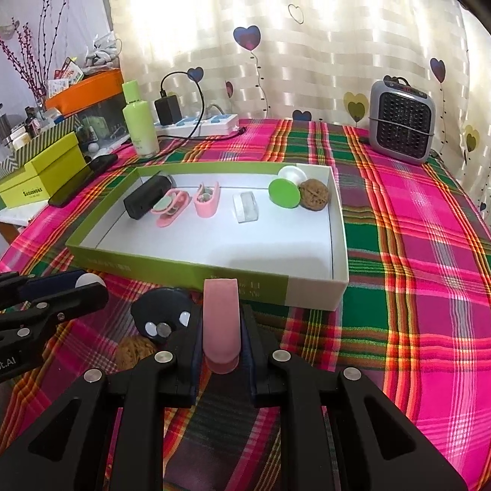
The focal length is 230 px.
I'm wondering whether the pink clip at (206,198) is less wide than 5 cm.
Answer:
Yes
